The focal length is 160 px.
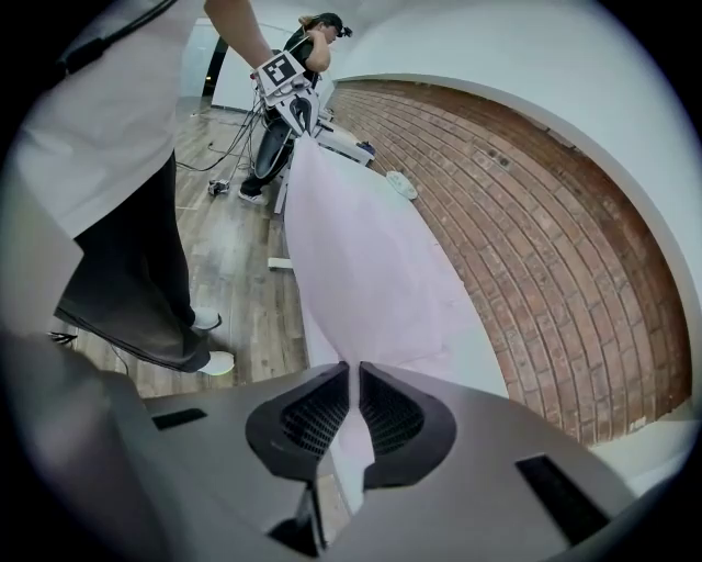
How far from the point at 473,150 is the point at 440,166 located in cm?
17.7

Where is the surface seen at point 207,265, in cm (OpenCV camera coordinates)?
(-90.2, -11.7, 81.5)

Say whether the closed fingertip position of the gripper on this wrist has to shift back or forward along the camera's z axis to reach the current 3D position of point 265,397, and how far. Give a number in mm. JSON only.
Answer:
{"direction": "back", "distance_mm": 44}

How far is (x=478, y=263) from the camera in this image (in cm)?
54.4

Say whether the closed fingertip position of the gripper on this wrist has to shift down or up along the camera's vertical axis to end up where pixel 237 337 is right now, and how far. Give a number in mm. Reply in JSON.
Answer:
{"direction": "down", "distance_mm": 226}

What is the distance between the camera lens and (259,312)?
0.870 m

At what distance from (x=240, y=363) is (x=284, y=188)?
4.147 ft

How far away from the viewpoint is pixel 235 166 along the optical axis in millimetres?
1333

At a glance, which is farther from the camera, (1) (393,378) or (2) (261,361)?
(2) (261,361)

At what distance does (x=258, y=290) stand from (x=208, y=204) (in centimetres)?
88.4

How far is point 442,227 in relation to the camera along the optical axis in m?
0.675

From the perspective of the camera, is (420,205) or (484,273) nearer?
(484,273)

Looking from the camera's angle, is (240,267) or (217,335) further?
(240,267)

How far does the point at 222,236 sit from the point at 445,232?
135.9 centimetres

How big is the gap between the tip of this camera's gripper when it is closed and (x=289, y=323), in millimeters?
926

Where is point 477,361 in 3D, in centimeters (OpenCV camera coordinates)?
(33.1, 21.0, 36.7)

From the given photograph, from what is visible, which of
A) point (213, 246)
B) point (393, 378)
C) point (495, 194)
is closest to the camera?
point (393, 378)

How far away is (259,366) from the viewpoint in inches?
28.80

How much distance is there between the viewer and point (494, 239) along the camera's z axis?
1.622 feet

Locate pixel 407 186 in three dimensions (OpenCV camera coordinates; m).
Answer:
(0.256, -0.486, 0.732)

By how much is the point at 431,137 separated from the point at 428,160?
0.516ft

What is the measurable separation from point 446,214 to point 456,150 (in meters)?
0.334

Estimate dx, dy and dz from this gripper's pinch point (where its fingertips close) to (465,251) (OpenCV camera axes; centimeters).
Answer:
(44.7, -18.3, 48.2)

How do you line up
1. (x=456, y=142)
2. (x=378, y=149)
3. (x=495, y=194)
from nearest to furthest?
(x=495, y=194) < (x=456, y=142) < (x=378, y=149)

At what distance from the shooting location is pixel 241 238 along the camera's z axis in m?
1.027

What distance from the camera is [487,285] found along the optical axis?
0.514 m

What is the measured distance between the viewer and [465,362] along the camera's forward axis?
33.3 cm
